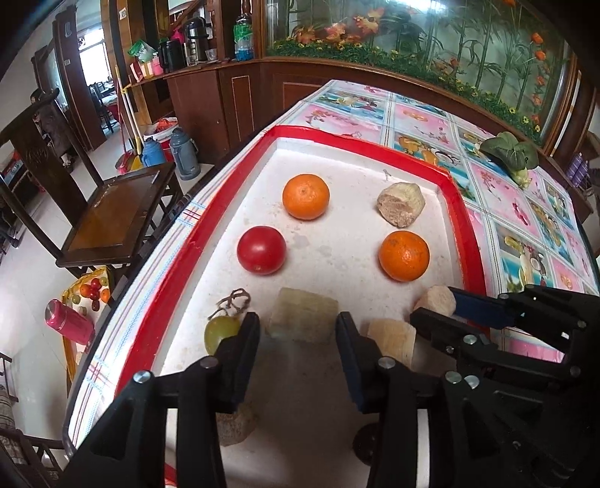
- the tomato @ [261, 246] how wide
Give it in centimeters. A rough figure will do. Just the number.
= 3
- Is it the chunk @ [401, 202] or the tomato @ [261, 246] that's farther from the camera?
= chunk
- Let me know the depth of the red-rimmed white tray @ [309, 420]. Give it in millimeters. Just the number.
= 104
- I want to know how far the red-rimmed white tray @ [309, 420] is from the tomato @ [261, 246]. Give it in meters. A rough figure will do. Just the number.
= 0.10
